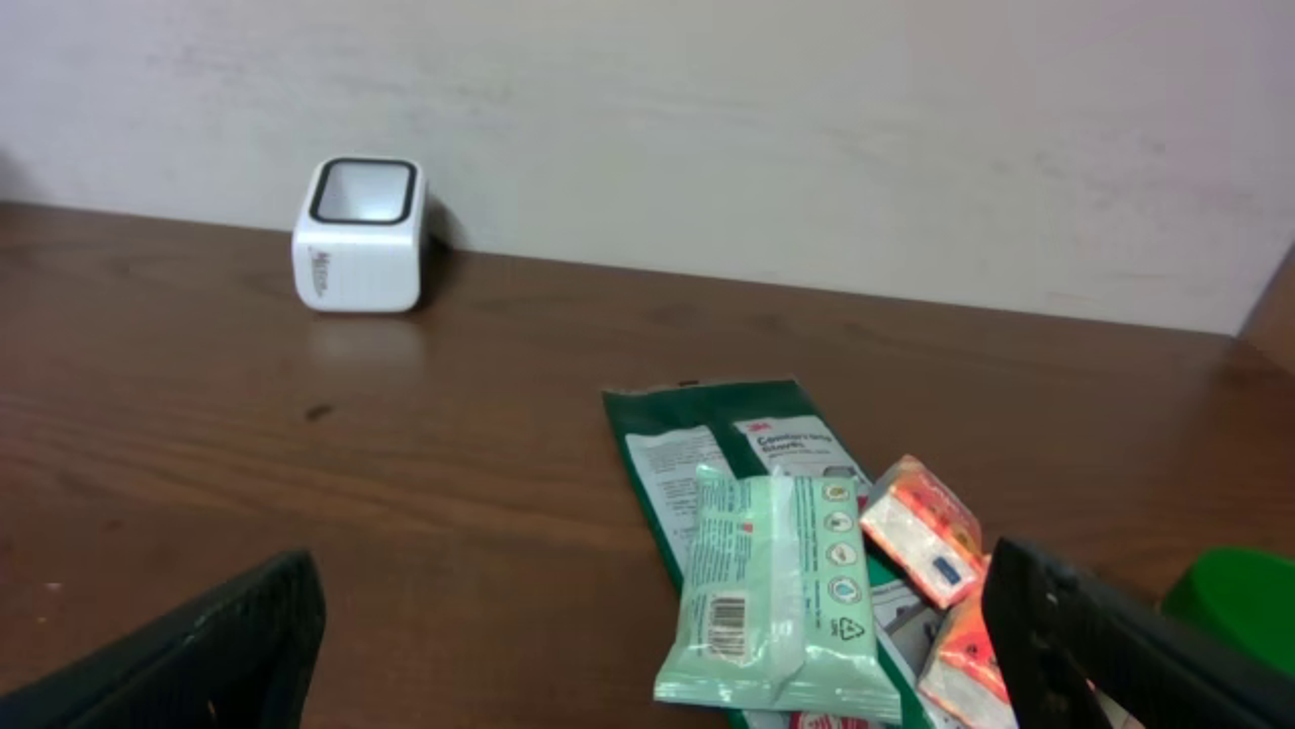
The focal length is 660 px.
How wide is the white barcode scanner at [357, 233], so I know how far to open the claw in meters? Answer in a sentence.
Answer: The real-world width of the white barcode scanner at [357, 233] is close to 0.089 meters.
